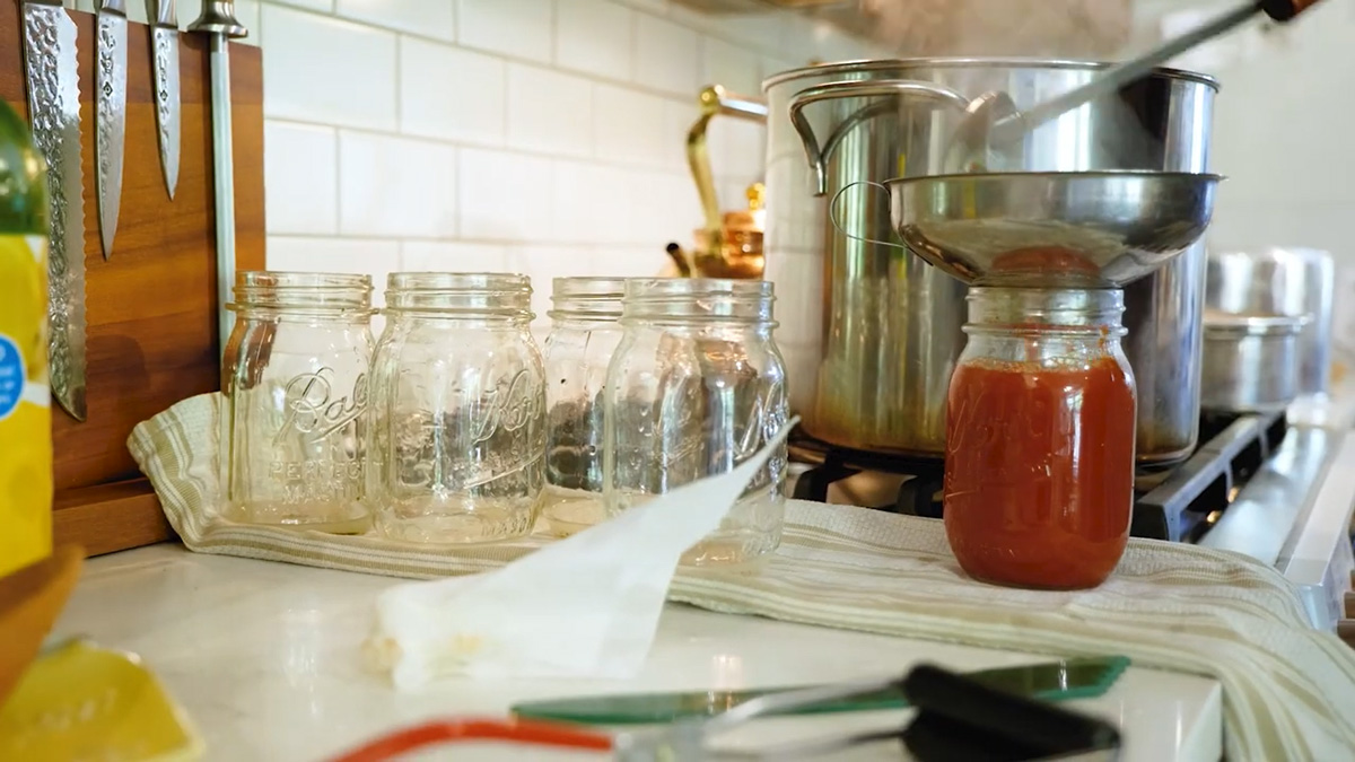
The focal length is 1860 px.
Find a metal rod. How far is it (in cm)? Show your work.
Location: (223, 183)
Edge pixels: (219, 34), (223, 357)
Span in the image = √((223 - 219)² + (357 - 34)²) = 323 px
Actual span ≈ 16.1 cm
Depth = focal length · actual span / span in the image = 1860 · 16.1 / 323 = 92.7 cm
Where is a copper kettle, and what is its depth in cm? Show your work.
Location: (726, 228)
Edge pixels: (720, 87), (723, 277)
Span in the image = √((723 - 720)² + (277 - 87)²) = 190 px
Actual span ≈ 12.8 cm
Depth = focal length · actual span / span in the image = 1860 · 12.8 / 190 = 125.3 cm
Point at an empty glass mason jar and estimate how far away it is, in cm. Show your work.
Location: (697, 403)
Edge pixels: (680, 278), (718, 563)
Span in the image = √((718 - 680)² + (563 - 278)²) = 288 px
Actual span ≈ 12.9 cm
Depth = focal length · actual span / span in the image = 1860 · 12.9 / 288 = 83.3 cm
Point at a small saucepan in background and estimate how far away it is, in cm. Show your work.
Location: (1251, 361)
Edge pixels: (1204, 409), (1307, 315)
Span in the image = √((1307 - 1204)² + (409 - 315)²) = 139 px
Actual span ≈ 9.8 cm
Depth = focal length · actual span / span in the image = 1860 · 9.8 / 139 = 131.1 cm
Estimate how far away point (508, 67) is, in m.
1.181
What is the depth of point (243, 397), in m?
0.873
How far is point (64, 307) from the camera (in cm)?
84.9
